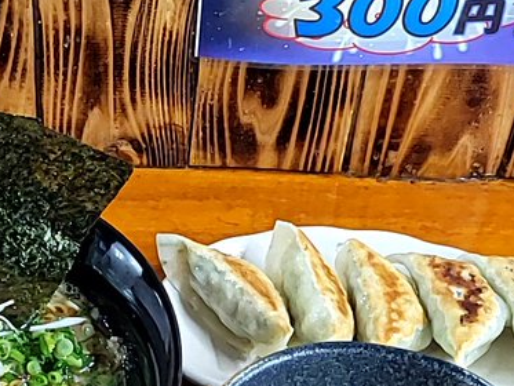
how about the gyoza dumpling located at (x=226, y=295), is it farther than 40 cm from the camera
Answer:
Yep
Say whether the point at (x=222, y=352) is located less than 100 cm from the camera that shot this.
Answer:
Yep
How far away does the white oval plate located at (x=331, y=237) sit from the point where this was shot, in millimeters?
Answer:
771 mm, roughly.
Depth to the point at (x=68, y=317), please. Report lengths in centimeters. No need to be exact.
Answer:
About 73 cm.
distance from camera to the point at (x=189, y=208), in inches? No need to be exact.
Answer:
32 in from the camera.
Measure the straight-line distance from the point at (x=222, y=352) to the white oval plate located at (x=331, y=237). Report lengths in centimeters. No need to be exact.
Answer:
Just about 9 cm.
